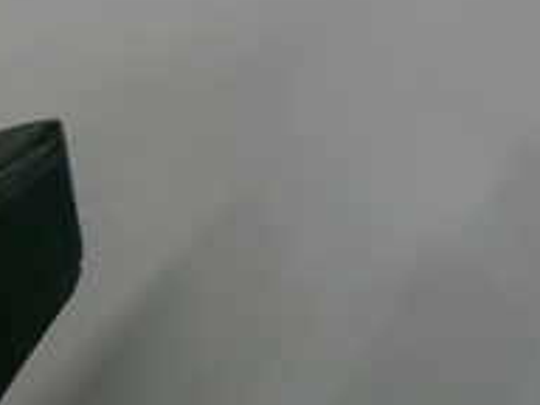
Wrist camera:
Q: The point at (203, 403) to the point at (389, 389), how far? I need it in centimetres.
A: 3.4 centimetres
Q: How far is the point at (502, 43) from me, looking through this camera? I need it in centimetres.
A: 14.8 centimetres
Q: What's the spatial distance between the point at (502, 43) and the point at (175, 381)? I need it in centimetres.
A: 11.0 centimetres
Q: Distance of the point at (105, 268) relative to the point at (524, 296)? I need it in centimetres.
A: 8.4 centimetres
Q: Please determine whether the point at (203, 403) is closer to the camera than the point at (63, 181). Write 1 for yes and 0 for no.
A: 0
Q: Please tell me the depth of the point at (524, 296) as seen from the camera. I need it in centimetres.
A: 11.9 centimetres
